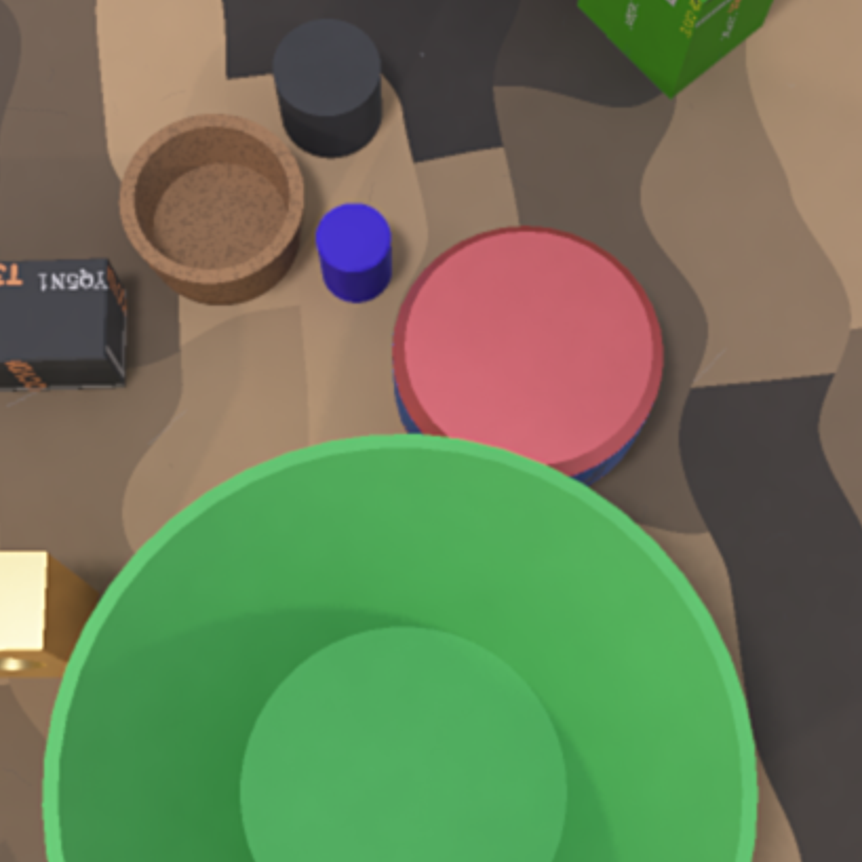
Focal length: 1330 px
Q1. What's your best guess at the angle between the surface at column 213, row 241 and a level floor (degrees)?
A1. About 0°.

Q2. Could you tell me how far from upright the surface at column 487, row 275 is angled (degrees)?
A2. About 90°.

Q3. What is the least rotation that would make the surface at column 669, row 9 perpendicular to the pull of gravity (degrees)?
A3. About 90°.

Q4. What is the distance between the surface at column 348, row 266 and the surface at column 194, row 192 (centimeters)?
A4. About 7 cm.

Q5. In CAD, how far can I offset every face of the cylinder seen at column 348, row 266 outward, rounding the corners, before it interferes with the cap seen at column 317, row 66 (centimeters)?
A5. About 3 cm.

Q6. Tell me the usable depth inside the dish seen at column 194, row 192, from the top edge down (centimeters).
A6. About 2 cm.

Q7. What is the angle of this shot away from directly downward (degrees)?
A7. About 18°.

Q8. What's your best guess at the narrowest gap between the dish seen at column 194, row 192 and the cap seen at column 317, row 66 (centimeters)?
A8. About 1 cm.

